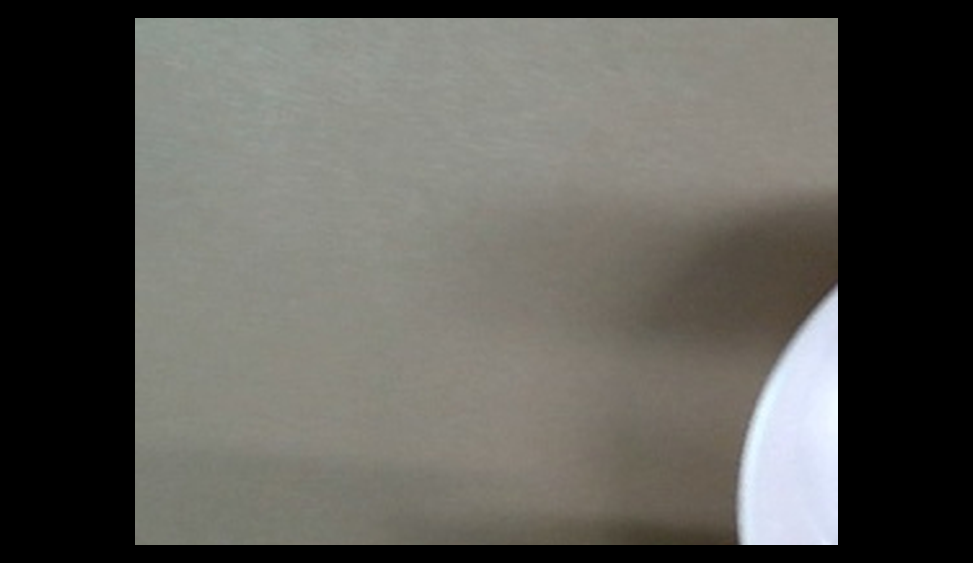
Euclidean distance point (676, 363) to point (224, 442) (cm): 10.7
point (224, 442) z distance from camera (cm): 24.6
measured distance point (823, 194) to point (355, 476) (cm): 12.6
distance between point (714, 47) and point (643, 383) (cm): 7.7
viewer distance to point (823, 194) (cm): 21.9
